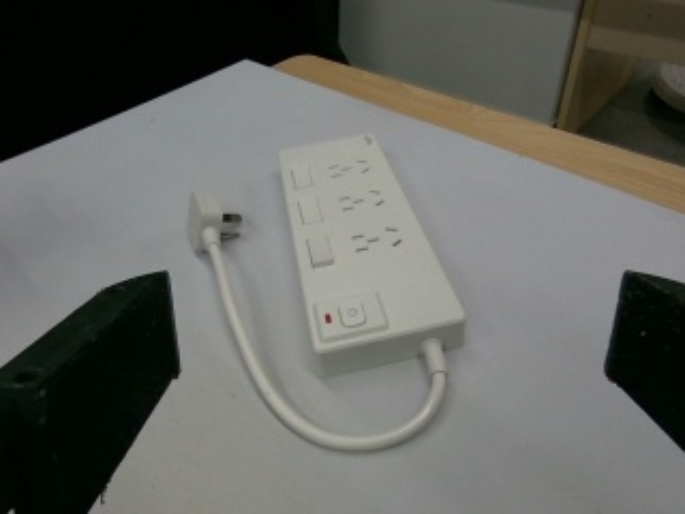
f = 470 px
**the white power strip at pixel <382, 303> broader than 0.03 m**
yep

**Which has the larger depth value, the white plug at pixel <208, 217> or the white power strip at pixel <382, 303>?**
the white plug

